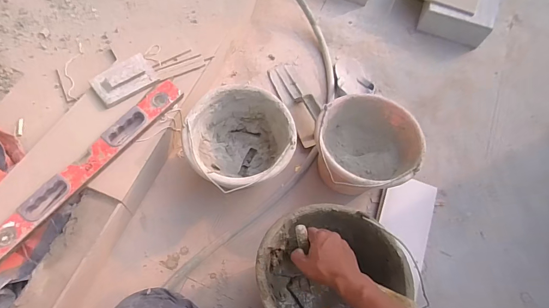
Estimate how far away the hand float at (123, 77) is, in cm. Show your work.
Endpoints: (95, 93), (151, 64)
Real size ≈ 15.5 cm
Size in the image = √((151 - 95)² + (93 - 64)²) = 63 px
Focal length ≈ 330 px
Depth = focal length · real size / size in the image = 330 · 15.5 / 63 = 81.2 cm
